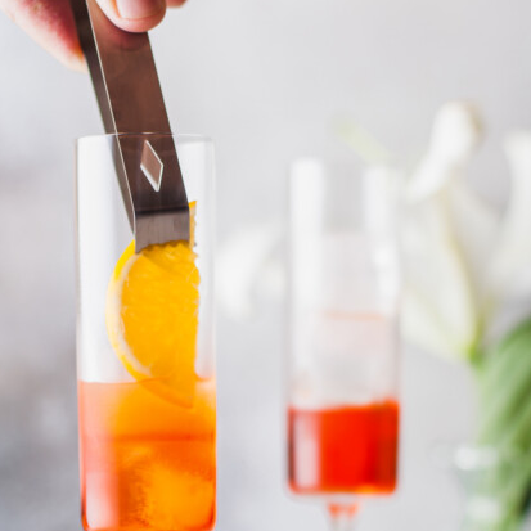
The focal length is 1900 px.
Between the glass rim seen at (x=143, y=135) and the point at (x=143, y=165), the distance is one centimetre.
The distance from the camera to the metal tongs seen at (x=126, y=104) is sixty-four centimetres.
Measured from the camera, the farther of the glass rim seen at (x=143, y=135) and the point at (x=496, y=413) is the point at (x=496, y=413).
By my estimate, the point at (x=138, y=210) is sixty-two centimetres from the camera.
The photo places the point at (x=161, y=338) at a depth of sixty-two centimetres.
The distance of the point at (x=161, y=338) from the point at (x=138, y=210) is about four centimetres.
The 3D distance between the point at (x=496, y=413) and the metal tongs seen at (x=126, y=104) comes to twenty-nine centimetres.
